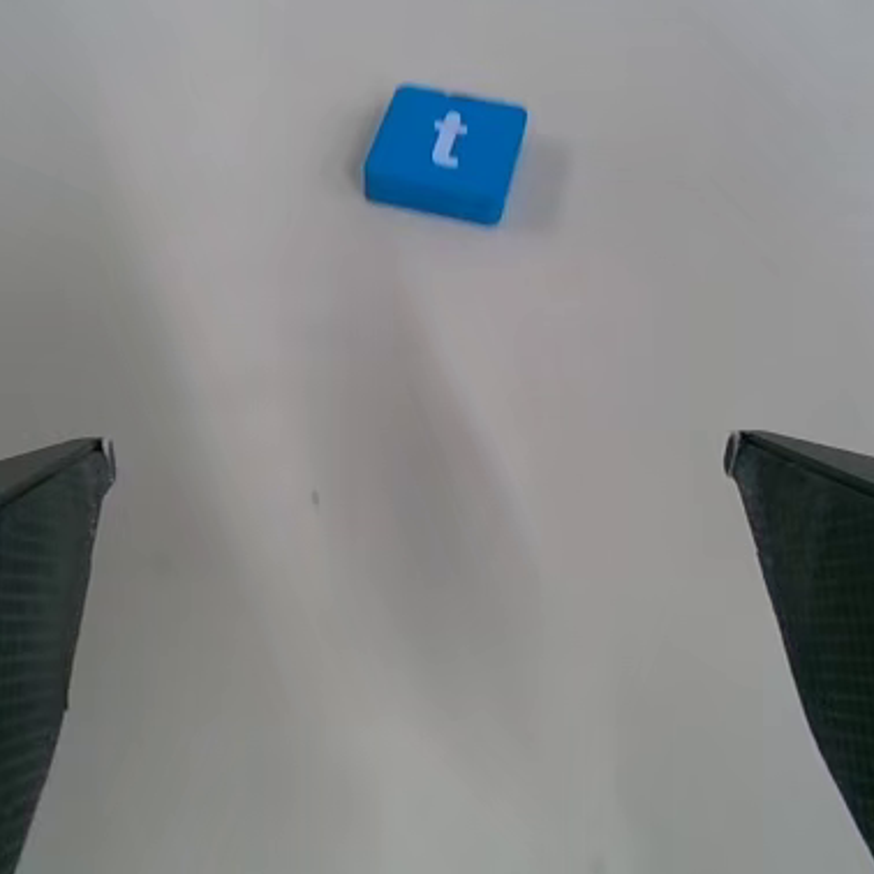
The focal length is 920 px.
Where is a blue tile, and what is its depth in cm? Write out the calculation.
Location: (447, 149)
Edge pixels: (376, 138), (513, 168)
Apparent span = √((513 − 376)² + (168 − 138)²) = 140 px
True span ≈ 3.0 cm
Distance = focal length × true span ÷ apparent span = 920 × 3.0 ÷ 140 = 19.7 cm
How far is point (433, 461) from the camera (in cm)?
17.5
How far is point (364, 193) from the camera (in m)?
0.201
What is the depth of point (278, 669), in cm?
15.2
